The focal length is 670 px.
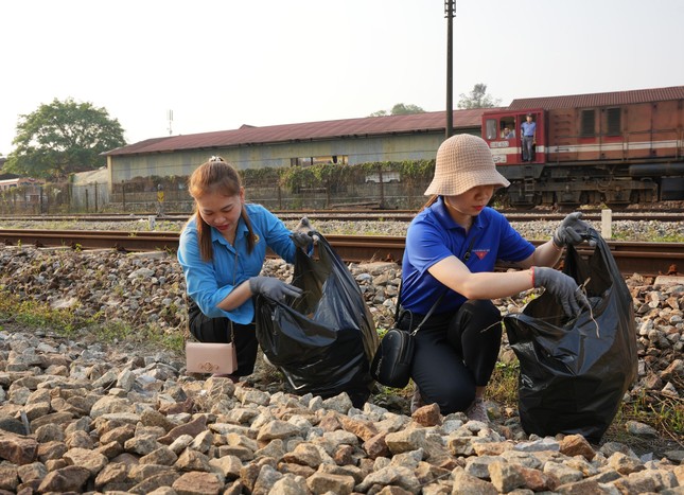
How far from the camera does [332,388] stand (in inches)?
135

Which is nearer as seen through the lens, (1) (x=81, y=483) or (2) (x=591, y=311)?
(1) (x=81, y=483)

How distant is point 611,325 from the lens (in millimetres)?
2889

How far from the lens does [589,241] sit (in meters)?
3.14

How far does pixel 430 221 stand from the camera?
3246mm

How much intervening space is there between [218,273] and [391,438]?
1.71 meters

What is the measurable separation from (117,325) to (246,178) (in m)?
22.8

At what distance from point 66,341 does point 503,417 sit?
135 inches

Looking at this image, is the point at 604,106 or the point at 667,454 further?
the point at 604,106

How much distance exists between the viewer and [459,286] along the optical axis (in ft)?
9.77

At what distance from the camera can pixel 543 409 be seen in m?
2.99

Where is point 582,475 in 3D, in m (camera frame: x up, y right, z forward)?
(-0.75, 0.79, 2.21)

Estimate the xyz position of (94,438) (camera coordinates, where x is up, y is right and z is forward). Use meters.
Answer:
(-0.72, -0.93, 2.54)

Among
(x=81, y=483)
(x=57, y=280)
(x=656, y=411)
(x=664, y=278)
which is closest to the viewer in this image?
(x=81, y=483)

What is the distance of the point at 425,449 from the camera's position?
237cm

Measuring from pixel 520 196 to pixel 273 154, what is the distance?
14171 millimetres

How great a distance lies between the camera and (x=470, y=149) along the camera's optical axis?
123 inches

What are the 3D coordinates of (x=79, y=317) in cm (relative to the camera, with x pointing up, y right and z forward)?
(-62, -233, 596)

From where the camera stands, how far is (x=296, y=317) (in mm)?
3430

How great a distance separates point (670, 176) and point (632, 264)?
1372 cm

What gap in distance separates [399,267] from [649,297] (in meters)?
2.36

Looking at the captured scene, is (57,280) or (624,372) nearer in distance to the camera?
(624,372)

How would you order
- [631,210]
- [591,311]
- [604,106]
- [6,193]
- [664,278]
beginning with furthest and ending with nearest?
[6,193]
[604,106]
[631,210]
[664,278]
[591,311]
